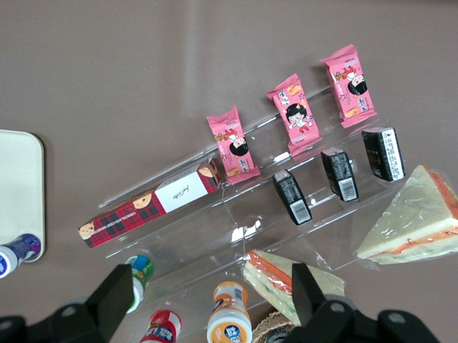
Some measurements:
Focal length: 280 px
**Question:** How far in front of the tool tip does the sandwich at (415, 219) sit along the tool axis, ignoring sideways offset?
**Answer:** About 6.5 in

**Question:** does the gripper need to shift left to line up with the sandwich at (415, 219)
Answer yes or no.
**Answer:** No

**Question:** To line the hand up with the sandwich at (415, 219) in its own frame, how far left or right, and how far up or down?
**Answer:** 8.8 in right / 0.9 in down

